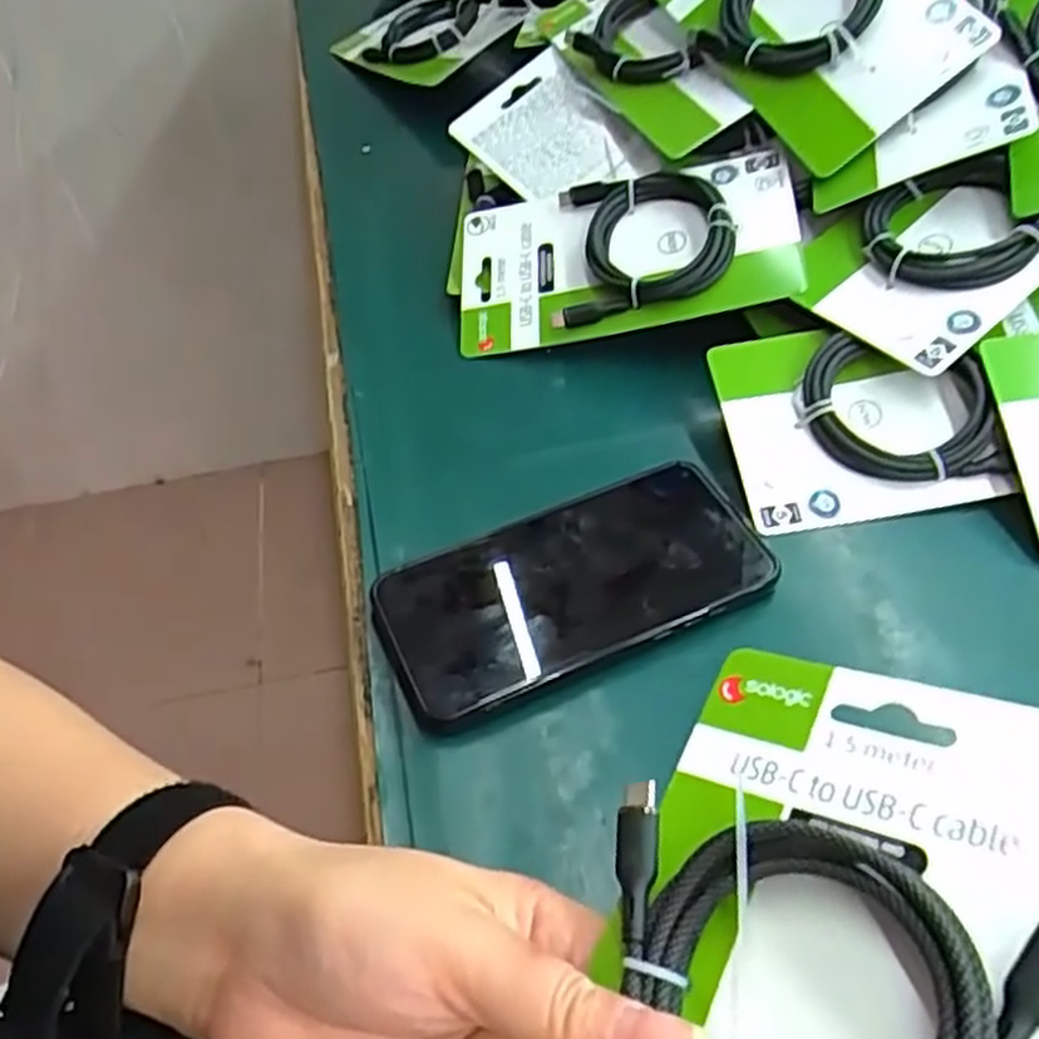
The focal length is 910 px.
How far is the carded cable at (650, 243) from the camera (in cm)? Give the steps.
Opposite edges: (460, 291), (798, 220)
Actual span across the line of sight ~ 18.4 cm
Span in the image = sqrt((798 - 460)**2 + (291 - 220)**2) = 345 px
Distance = focal length * actual span / span in the image = 910 * 18.4 / 345 = 48.5 cm
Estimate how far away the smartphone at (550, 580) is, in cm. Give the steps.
Opposite edges: (390, 665), (736, 510)
Actual span across the line of sight ~ 15.6 cm
Span in the image = sqrt((736 - 390)**2 + (665 - 510)**2) = 379 px
Distance = focal length * actual span / span in the image = 910 * 15.6 / 379 = 37.5 cm
